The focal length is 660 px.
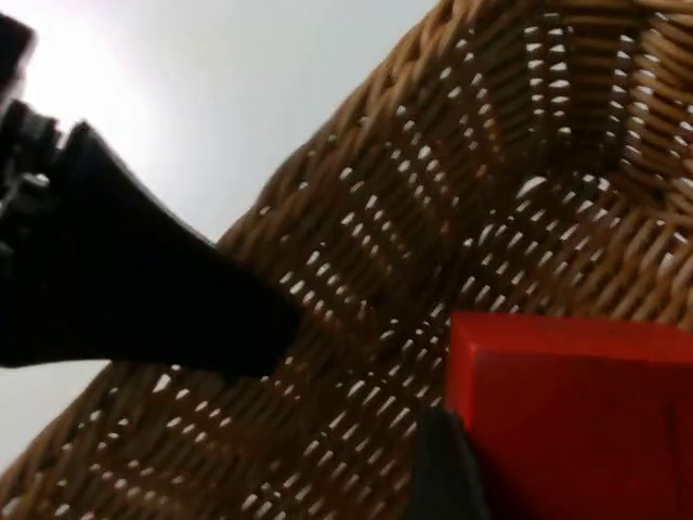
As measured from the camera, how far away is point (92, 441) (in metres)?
0.175

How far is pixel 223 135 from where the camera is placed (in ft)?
1.174

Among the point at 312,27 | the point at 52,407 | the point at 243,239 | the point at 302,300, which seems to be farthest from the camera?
the point at 312,27

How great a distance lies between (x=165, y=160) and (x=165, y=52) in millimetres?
70

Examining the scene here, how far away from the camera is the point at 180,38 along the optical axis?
383 millimetres

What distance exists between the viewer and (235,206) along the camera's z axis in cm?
34.4

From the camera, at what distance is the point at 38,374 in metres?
0.332

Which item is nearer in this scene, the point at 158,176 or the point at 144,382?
the point at 144,382

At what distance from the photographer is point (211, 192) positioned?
34.8 centimetres

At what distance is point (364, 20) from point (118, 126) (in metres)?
0.149

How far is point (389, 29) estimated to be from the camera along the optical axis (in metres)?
0.361

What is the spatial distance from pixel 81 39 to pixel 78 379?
8.05 inches

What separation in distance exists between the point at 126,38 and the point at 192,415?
0.279 m

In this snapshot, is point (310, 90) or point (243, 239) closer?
point (243, 239)

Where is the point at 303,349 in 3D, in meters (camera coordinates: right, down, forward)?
(-0.013, 0.023, 0.212)

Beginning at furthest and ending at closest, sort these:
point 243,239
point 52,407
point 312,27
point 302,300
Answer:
point 312,27
point 52,407
point 302,300
point 243,239

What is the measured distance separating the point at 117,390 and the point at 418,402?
0.109 meters

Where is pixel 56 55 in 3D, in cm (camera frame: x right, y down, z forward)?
(-17.1, -13.2, 39.4)

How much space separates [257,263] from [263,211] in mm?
14

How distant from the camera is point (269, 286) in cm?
17.7

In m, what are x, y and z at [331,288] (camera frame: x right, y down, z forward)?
(-0.004, 0.003, 0.205)

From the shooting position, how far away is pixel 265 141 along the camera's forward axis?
35.3 cm

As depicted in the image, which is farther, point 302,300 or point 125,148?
point 125,148
